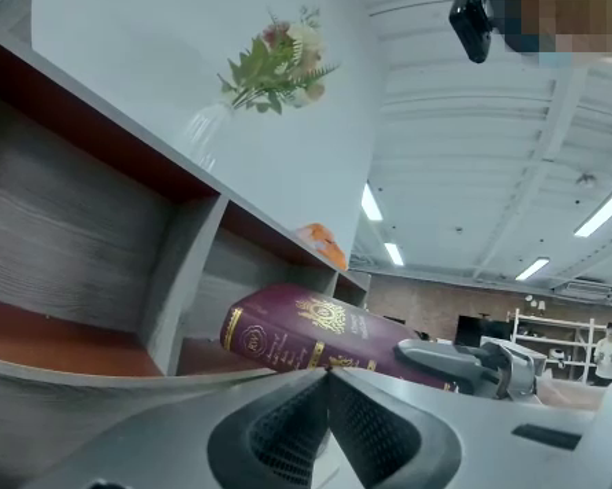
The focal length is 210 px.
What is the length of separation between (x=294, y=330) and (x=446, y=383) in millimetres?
155

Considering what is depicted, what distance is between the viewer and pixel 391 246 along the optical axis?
413.2 centimetres

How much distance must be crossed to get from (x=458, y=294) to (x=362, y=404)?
534.3 cm

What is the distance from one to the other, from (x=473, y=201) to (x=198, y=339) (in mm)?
3209

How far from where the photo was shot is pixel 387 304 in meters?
4.70

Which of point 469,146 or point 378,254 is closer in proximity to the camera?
point 469,146

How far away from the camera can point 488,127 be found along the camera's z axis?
136.5 centimetres

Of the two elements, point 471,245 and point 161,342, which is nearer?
point 161,342

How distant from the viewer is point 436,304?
162.31 inches

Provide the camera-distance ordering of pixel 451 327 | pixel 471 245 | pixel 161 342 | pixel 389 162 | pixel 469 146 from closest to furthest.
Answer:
pixel 161 342 → pixel 469 146 → pixel 389 162 → pixel 471 245 → pixel 451 327

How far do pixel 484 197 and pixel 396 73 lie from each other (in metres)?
1.91

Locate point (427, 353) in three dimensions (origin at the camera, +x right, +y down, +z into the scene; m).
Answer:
(0.107, 0.098, 0.151)

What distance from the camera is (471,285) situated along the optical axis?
3765 mm

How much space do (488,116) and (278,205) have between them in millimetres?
2130

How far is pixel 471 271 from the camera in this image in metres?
3.79

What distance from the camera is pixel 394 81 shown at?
1.46 metres

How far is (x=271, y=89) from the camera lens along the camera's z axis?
0.955ft

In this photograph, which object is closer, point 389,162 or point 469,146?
point 469,146

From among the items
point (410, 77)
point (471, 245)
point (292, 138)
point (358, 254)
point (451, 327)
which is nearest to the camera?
point (292, 138)

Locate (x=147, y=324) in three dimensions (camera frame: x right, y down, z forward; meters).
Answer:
(-0.214, 0.102, 0.234)

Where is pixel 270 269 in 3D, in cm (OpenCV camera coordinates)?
(-8.4, 5.9, 48.1)

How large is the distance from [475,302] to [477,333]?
0.71 meters

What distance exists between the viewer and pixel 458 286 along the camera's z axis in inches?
158.80
